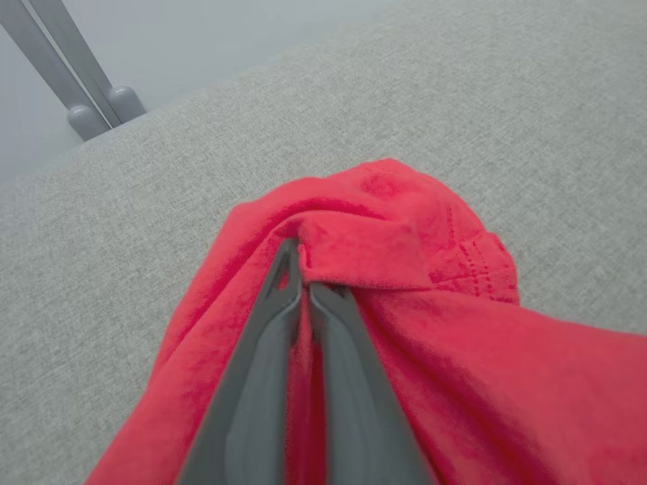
Along the viewing direction, how far away is pixel (11, 216) in cm? Use a full sentence. The camera is separated from pixel (11, 216) by 18.3 cm.
Need to know how much deeper pixel (178, 127) is than pixel (9, 350). (in cm) Use a full sentence. How much farther pixel (178, 127) is than pixel (9, 350) from the camera: 8.6 cm.
Can you see whether pixel (180, 195) or pixel (534, 292) is farther from the camera? Use a full sentence. Of pixel (180, 195) and pixel (534, 292), the more remote from the camera is pixel (180, 195).
Tell me how far it is between pixel (534, 292) and pixel (11, 216). (in cm) Use a full sentence. The distance from pixel (534, 292) to pixel (11, 216) is 28.9 cm.
I'd like the distance from the camera to pixel (275, 176). (in cm) Use a full sentence. In this image, the depth of pixel (275, 176) is roughly 18.3 cm.
